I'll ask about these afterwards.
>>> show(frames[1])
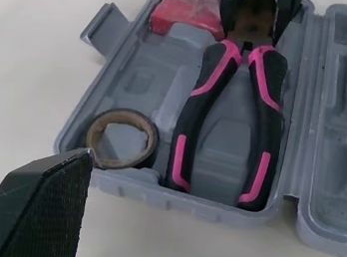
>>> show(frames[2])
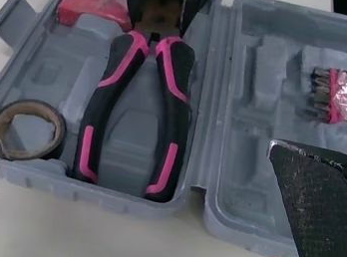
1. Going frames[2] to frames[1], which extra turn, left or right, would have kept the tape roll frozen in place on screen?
right
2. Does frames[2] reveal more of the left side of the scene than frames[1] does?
no
